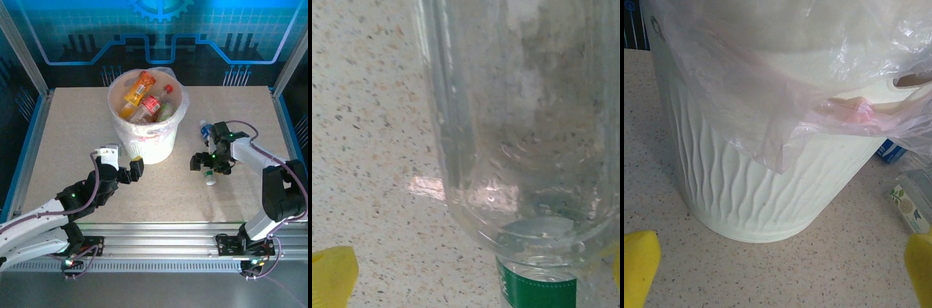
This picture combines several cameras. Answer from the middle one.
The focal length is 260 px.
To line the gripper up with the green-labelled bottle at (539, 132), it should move 2.5 centimeters right and 3.3 centimeters up.
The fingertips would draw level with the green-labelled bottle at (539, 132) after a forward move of 4.1 centimeters.
